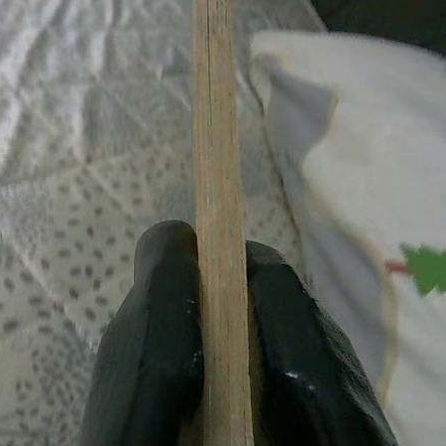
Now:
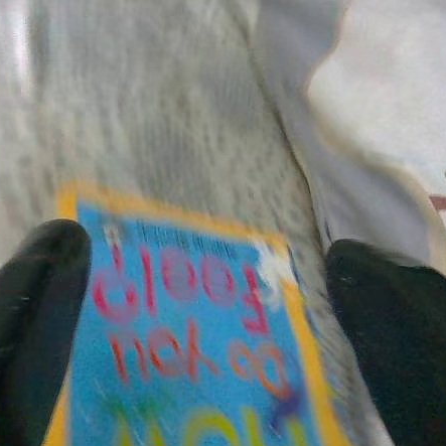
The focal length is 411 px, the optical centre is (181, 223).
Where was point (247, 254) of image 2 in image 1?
hidden
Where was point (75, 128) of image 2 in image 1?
[109, 186]
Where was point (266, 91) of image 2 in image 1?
[271, 162]
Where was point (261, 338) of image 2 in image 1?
hidden
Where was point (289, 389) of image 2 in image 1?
hidden
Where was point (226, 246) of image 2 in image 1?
hidden
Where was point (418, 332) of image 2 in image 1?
on the gripper
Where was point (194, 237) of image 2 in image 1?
hidden
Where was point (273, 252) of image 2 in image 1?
hidden
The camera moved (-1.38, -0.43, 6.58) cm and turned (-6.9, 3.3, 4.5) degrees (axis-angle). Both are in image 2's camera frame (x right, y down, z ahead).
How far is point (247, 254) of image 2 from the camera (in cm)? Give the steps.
Same point in image 1: hidden, so can't triangulate
Depth by eye: about 25.8 cm
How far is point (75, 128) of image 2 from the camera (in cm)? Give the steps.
Same point in image 1: (109, 186)
Lens distortion: small
Without the rotation = (109, 186) rotated by (6.9, -3.3, -4.5) degrees = (78, 142)
Disparity in y = 142 - 128 = 14 px
Pixels from centre = 142 - 223 = -81 px
Depth = (focal length * move down - pixels from centre * move ahead) / disparity = (411 * (-0.43) - (-81) * 6.58) / 14 = (-176.73 - (-532.98)) / 14 = 356.25 / 14 = 25.4 cm
